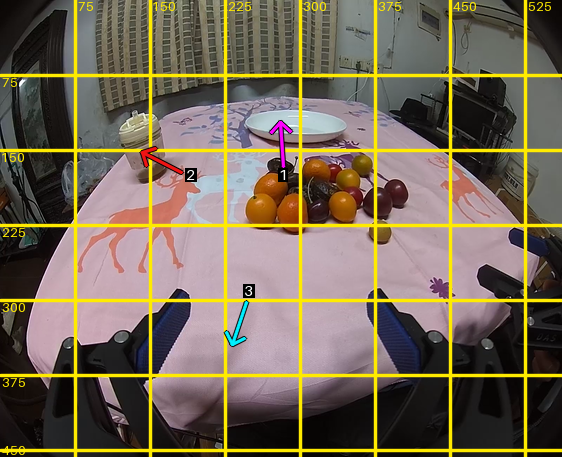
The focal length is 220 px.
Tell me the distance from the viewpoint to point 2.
From the viewpoint of this photo, point 2 is 0.308 m away.
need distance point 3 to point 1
In the real scene, point 3 and point 1 are separated by 0.567 m, point to point.
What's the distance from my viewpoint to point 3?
The estimated depth of point 3 from the camera is 0.148 m.
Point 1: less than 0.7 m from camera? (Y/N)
Y
